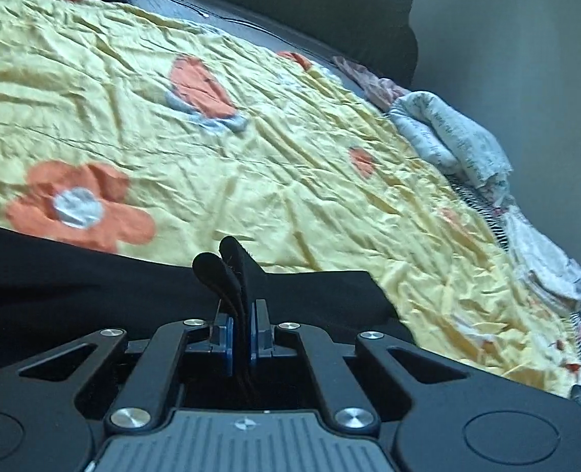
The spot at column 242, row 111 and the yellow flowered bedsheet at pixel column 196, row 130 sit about 4.2 in from each other.
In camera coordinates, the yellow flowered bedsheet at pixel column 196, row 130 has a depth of 14.1 in.
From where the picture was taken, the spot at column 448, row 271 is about 17.8 in away.
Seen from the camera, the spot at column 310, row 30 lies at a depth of 59.6 in.
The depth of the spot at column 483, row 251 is 21.3 in.
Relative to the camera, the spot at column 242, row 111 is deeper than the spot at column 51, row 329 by 11.8 in.
